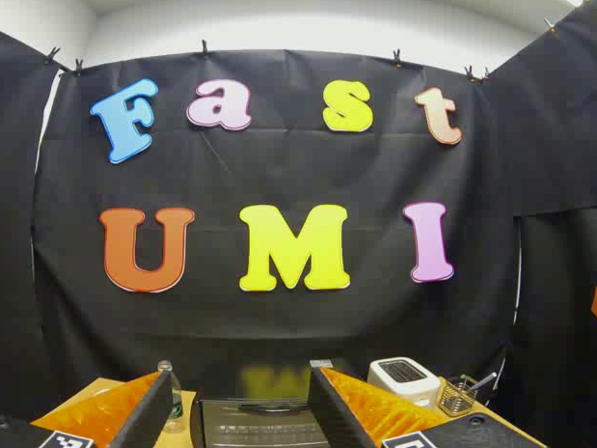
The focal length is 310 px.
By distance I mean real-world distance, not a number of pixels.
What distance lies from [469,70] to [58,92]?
5.563ft

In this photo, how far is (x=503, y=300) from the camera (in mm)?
886

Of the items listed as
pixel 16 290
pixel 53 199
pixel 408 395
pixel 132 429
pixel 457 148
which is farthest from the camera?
pixel 457 148

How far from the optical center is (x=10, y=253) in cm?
62.5

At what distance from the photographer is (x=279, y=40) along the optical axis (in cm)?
109.7

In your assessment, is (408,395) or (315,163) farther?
(315,163)

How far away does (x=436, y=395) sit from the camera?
50.1 centimetres

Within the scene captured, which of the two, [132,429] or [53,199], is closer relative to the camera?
[132,429]

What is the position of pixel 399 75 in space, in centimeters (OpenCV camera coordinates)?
(42.4, -65.9, 104.7)

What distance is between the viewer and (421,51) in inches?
42.79

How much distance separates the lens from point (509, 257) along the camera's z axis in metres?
0.906

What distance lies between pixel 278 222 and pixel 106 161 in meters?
0.633

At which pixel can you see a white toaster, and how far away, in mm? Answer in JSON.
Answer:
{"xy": [406, 379], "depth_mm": 569}

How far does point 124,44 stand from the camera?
109.0cm

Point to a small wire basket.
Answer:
[456, 394]

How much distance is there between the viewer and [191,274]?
875 millimetres

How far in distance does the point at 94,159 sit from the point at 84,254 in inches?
14.82

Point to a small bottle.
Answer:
(170, 398)

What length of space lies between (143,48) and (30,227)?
104.1 centimetres

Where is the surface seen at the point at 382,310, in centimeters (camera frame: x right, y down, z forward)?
(26.8, 29.7, 90.0)

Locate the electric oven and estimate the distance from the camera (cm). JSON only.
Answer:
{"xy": [260, 429], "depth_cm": 43.6}
